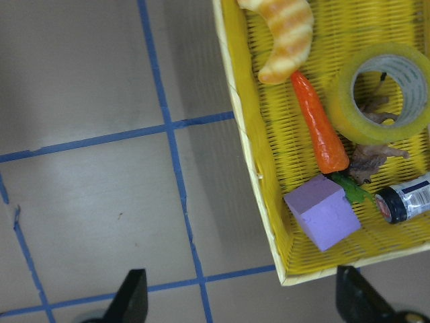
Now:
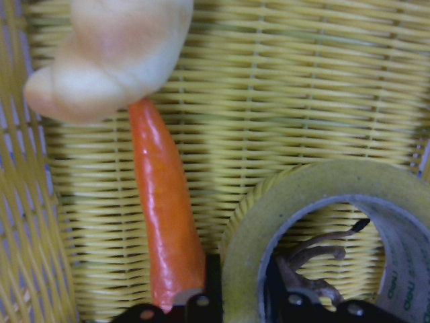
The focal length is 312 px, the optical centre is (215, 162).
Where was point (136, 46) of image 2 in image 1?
[300, 47]
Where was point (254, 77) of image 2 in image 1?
[336, 52]
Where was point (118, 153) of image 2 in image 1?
[287, 97]
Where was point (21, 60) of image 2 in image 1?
[252, 68]
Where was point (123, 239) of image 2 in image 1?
[294, 138]
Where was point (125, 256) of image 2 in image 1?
[296, 146]
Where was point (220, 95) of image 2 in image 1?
[324, 62]
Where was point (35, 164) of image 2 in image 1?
[259, 107]
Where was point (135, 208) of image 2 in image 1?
[297, 121]
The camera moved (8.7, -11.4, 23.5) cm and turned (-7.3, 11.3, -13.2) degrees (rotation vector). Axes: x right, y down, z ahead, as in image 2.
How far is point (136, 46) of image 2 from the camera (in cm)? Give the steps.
Same point in image 1: (300, 47)
Lens distortion: small
With the camera's turn undone = (300, 47) rotated by (7.3, -11.3, 13.2) degrees = (268, 22)
Shift in x = 268 - 136 = 132 px
Pixels from centre = 268 - 215 = 53 px
Depth = (focal length · move right - pixels from centre · move ahead) / shift = (312 · 8.7 - 53 · 23.5) / 132 = (2714.4 - 1245.5) / 132 = 1468.9 / 132 = 11.1 cm
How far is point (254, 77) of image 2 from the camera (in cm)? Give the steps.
Same point in image 1: (336, 52)
Lens distortion: small
With the camera's turn undone = (336, 52) rotated by (7.3, -11.3, 13.2) degrees = (299, 38)
Shift in x = 299 - 254 = 45 px
Pixels from centre = 299 - 215 = 84 px
Depth = (focal length · move right - pixels from centre · move ahead) / shift = (312 · 8.7 - 84 · 23.5) / 45 = (2714.4 - 1974) / 45 = 740.4 / 45 = 16.5 cm
